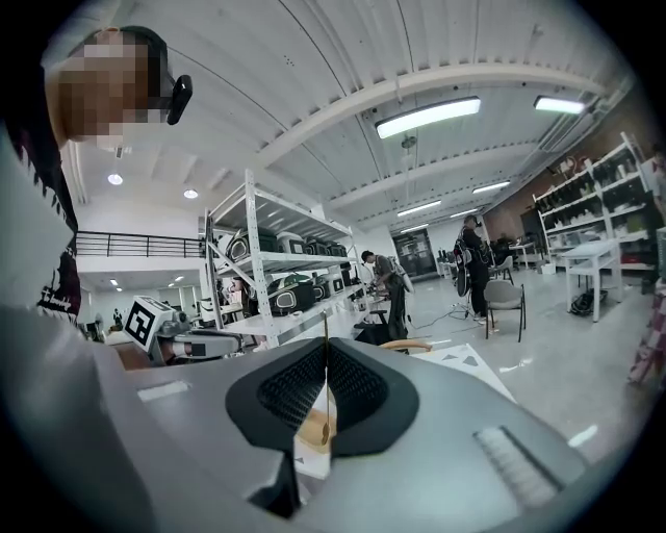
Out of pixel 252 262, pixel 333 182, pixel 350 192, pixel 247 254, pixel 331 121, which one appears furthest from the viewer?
pixel 350 192

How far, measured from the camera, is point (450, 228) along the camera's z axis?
4350mm

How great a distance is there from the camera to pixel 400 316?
1.556m

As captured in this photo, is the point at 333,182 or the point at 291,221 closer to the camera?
the point at 291,221

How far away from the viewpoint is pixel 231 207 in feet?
3.157

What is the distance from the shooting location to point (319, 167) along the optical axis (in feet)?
7.204

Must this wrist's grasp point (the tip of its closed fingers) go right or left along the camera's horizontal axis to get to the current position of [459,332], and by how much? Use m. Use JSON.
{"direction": "right", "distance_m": 1.841}

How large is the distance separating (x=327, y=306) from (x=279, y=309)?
405 millimetres

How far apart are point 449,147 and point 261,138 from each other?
113.14 inches

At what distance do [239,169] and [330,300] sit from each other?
70.82 inches

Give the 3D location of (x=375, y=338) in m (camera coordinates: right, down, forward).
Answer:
(0.446, 0.776, 1.481)

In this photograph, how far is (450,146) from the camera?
6.203 feet

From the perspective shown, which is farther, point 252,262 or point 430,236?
point 430,236

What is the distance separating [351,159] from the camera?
2148mm

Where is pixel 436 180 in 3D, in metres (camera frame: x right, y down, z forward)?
(2.474, -1.938, 3.045)

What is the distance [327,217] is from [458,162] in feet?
9.134

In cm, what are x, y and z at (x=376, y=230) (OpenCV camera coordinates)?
(151.5, -109.5, 514.5)

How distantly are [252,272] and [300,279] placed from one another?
510 mm

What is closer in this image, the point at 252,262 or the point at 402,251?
the point at 252,262

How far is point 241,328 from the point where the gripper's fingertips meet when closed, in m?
1.017

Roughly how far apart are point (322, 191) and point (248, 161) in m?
1.614

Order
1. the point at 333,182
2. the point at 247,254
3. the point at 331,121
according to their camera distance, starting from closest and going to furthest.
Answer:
the point at 247,254, the point at 331,121, the point at 333,182

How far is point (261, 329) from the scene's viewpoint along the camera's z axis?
30.76 inches

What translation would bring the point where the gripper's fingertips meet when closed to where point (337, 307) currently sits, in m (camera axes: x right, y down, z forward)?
(0.116, 0.730, 2.574)

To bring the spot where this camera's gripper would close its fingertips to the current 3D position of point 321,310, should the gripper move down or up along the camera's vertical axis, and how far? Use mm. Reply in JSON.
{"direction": "down", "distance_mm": 321}

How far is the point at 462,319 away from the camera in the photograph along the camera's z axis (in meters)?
2.098

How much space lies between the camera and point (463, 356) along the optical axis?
492 mm
